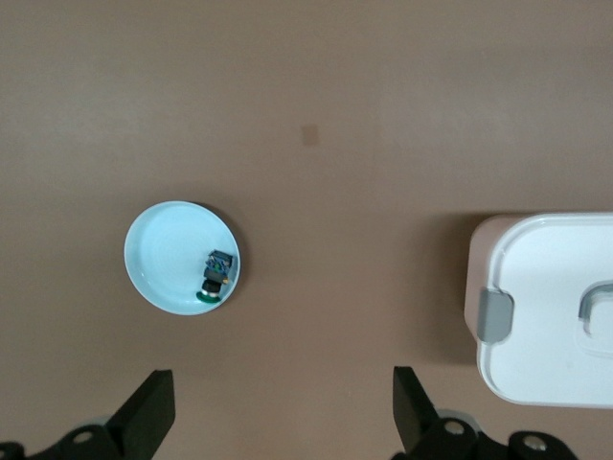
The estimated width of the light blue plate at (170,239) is 18.3cm.
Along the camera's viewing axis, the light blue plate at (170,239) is 59.1cm out.
